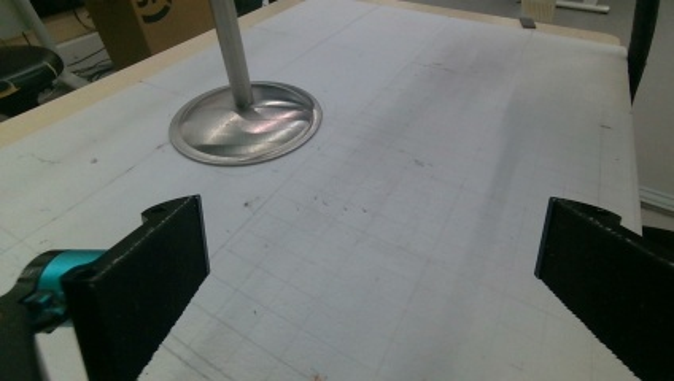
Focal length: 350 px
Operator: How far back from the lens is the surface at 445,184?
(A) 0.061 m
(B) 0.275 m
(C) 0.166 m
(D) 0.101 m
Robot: (B)
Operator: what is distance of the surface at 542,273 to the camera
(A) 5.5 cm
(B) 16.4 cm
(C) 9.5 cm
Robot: (C)
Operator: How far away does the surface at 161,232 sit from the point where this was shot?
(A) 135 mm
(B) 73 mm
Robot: (B)
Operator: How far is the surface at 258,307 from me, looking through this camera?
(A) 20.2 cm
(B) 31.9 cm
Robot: (A)
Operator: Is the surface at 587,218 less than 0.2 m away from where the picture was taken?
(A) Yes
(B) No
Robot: (A)
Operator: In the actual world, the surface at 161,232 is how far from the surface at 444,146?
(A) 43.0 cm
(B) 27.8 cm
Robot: (B)
